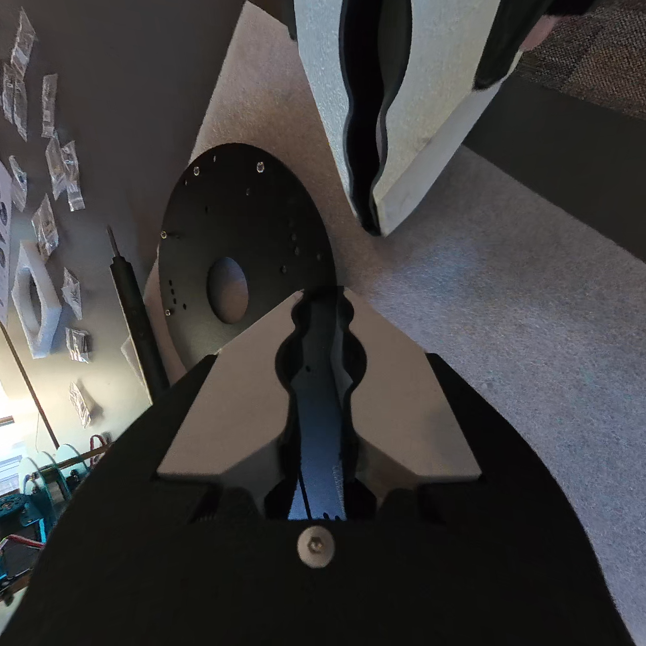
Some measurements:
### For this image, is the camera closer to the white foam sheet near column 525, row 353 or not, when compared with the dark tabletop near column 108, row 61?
yes

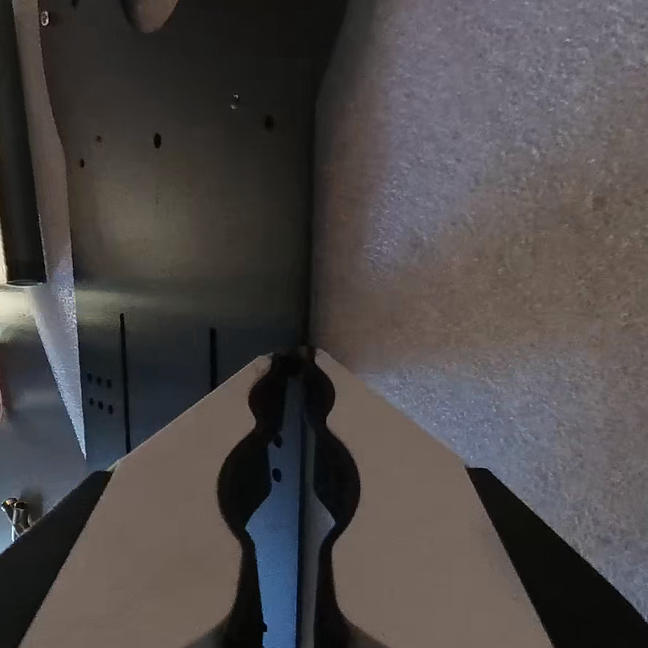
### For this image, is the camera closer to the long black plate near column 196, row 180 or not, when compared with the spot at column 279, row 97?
no

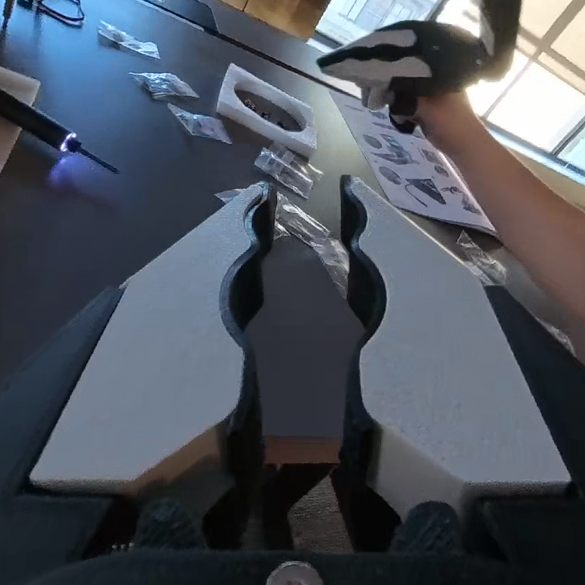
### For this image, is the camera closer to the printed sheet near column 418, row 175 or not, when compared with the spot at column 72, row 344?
no

